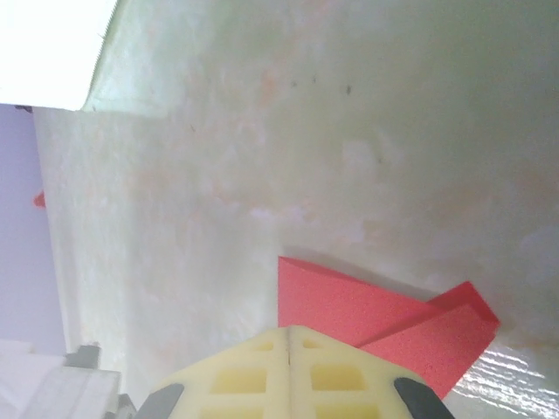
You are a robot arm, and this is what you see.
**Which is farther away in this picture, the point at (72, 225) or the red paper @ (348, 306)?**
point at (72, 225)

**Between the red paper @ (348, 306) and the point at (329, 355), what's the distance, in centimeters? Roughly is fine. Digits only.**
6

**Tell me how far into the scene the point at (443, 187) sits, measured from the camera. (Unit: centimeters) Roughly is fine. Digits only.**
10

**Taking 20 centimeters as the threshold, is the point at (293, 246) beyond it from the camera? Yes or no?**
no

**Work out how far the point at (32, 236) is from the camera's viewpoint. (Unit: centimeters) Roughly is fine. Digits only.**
59

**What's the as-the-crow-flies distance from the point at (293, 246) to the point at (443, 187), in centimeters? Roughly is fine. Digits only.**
7

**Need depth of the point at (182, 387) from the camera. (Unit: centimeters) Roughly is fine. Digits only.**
6

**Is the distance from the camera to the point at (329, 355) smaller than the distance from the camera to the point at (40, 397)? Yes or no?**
yes

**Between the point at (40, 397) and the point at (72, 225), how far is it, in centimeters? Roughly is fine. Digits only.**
38

